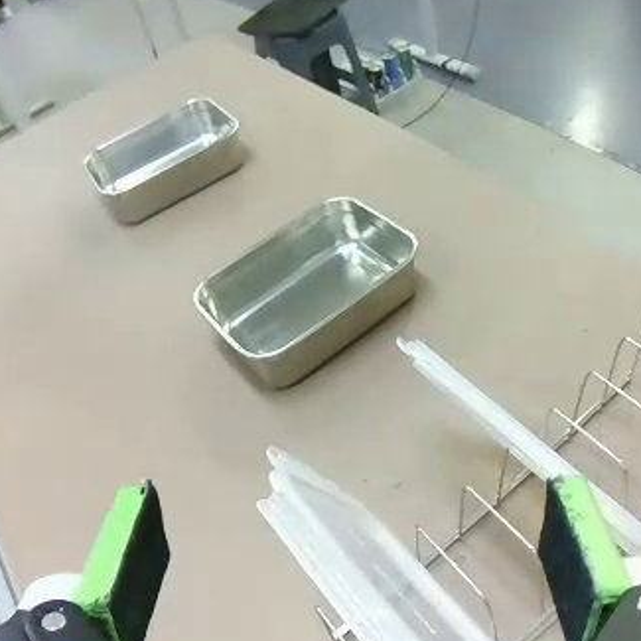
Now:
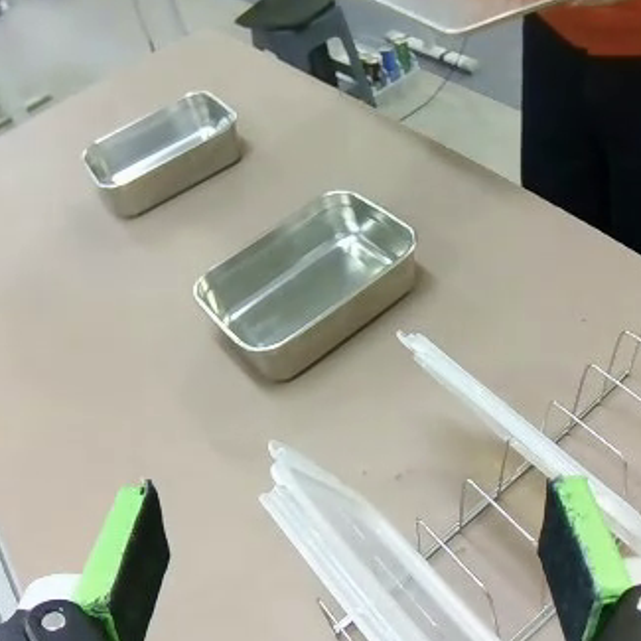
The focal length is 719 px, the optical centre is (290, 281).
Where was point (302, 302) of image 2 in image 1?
[303, 309]
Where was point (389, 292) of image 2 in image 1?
[389, 299]
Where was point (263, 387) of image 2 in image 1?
[263, 394]
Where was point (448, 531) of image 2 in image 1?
[447, 539]
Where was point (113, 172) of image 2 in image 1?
[115, 178]
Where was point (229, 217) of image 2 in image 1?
[230, 224]
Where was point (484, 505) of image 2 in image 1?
[483, 513]
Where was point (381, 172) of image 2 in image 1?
[382, 179]
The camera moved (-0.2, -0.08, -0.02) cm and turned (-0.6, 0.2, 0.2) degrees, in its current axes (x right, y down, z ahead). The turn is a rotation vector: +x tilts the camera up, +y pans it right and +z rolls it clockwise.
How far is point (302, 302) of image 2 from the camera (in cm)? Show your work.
Same point in image 1: (303, 309)
Lens distortion: small
With the camera's turn undone = (303, 309) rotated by (0.6, -0.2, -0.2) degrees = (301, 301)
Disparity in x = 301 - 302 = -1 px, too small to triangulate
Estimated depth ~ 65.3 cm
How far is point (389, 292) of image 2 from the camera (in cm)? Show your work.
Same point in image 1: (389, 299)
Lens distortion: small
With the camera's turn undone = (389, 299) rotated by (0.6, -0.2, -0.2) degrees = (386, 291)
Disparity in x = 386 - 389 = -3 px, too small to triangulate
Estimated depth ~ 60.3 cm
